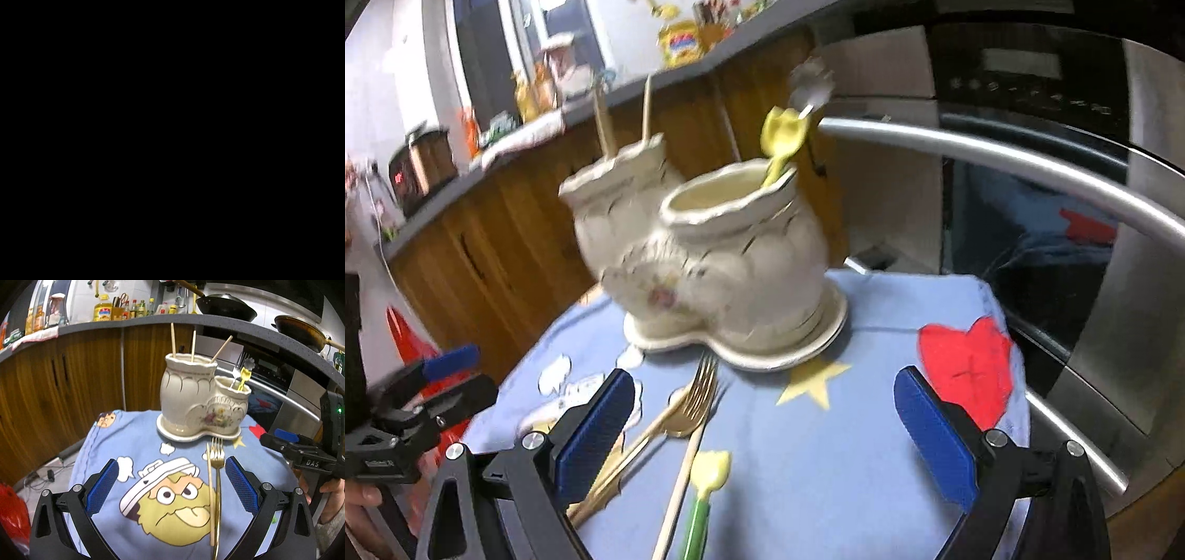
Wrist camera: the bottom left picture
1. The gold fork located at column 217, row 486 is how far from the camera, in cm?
18.1
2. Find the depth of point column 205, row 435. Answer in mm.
277
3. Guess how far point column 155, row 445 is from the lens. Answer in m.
0.242
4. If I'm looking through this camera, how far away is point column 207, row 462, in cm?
22.3
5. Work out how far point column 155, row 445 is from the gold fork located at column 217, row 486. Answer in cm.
13.2
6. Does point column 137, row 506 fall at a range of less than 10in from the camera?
yes
